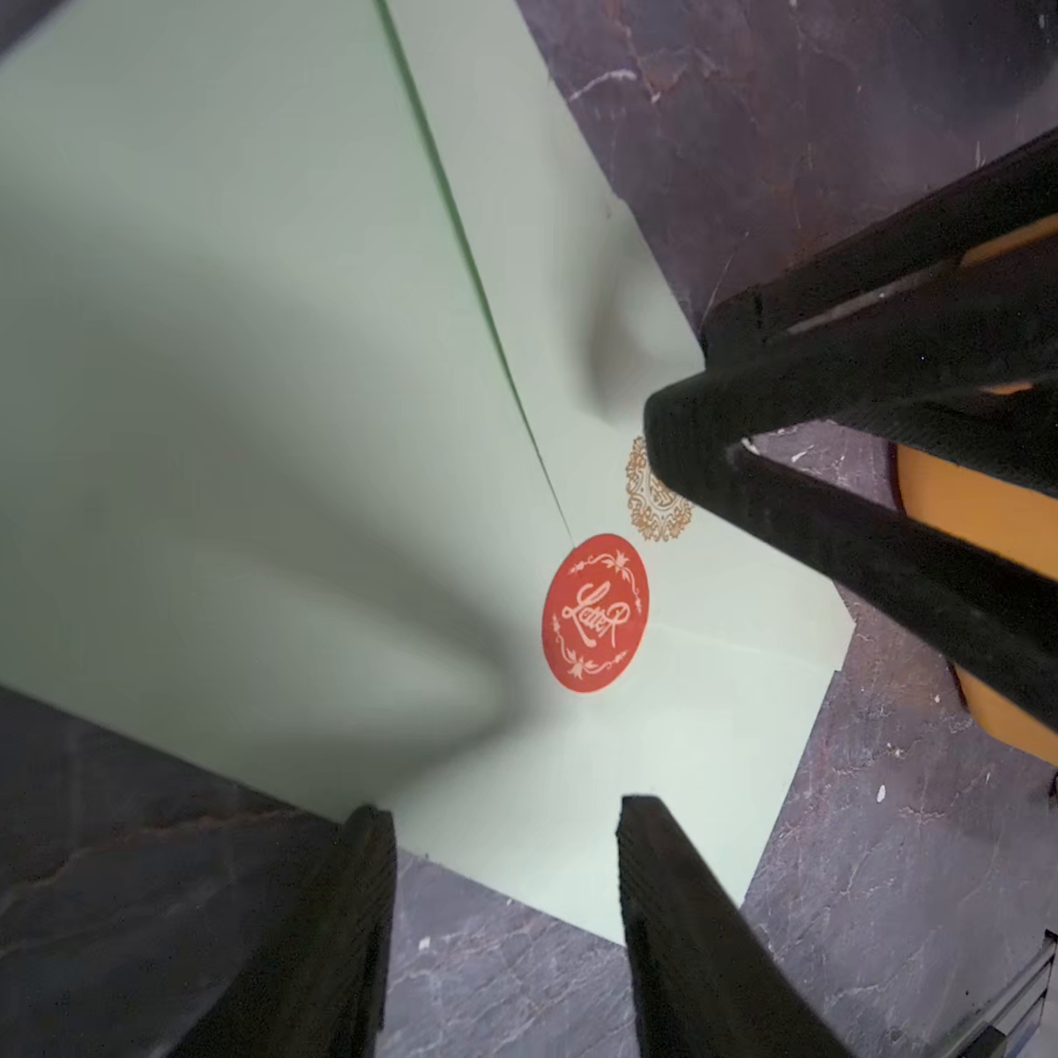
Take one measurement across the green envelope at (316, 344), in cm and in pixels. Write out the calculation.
Real size ≈ 8.6 cm
Endpoints: (152, 745), (413, 108)
Apparent size = sqrt((413 - 152)^2 + (745 - 108)^2) = 688 px
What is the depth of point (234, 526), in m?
0.076
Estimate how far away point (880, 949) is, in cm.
24.3
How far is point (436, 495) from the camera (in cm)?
9.3
